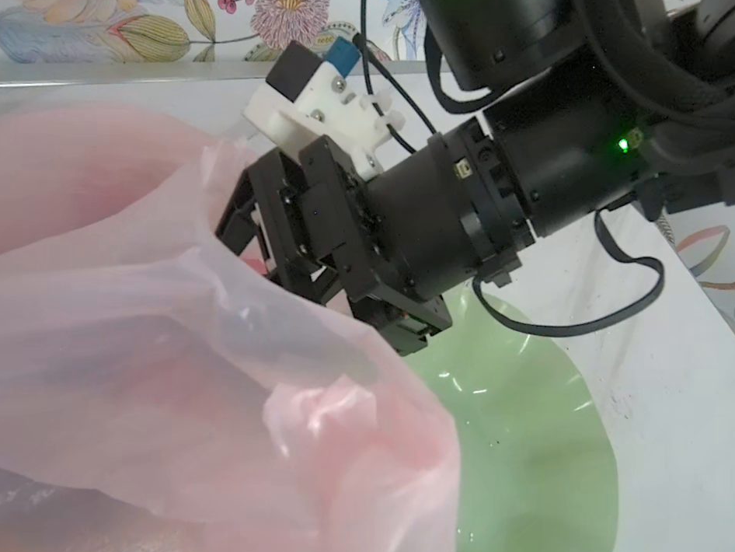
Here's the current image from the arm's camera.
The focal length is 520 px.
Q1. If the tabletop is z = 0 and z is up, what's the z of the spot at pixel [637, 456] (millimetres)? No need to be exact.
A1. 0 mm

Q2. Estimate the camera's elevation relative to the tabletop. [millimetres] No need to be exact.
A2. 358 mm

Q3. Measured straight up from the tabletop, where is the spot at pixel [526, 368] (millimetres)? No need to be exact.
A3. 43 mm

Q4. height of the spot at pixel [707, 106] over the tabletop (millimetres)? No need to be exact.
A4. 304 mm

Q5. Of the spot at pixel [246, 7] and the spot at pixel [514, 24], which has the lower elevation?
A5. the spot at pixel [246, 7]

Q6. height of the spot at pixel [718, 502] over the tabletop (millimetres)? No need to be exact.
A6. 0 mm

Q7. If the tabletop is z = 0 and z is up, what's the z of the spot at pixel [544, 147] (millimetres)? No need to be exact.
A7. 257 mm

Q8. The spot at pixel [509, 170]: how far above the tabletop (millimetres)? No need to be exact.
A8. 244 mm

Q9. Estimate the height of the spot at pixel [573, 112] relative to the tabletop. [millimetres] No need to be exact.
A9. 269 mm

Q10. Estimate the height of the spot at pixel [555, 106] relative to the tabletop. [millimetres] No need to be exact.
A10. 266 mm

